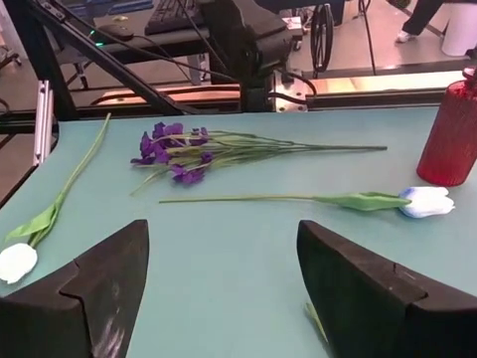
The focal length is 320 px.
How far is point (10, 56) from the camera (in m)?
3.922
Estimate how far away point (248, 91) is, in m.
0.529
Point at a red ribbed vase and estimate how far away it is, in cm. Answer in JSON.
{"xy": [472, 103], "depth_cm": 32.5}
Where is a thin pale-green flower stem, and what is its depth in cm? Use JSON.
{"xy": [266, 197], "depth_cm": 41.3}
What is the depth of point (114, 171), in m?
0.507
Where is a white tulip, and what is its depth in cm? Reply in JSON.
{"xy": [17, 259], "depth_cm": 36.3}
